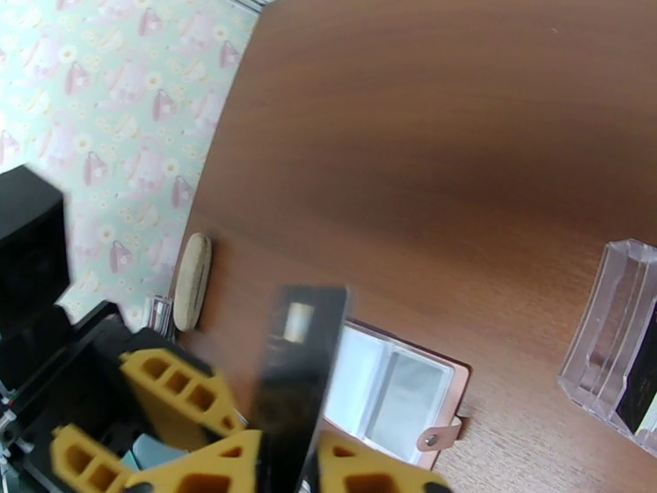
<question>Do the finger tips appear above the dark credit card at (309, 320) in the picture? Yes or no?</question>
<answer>No.</answer>
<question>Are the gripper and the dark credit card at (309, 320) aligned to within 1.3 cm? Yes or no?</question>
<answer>No.</answer>
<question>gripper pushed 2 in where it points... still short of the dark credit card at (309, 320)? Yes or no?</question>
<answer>No.</answer>
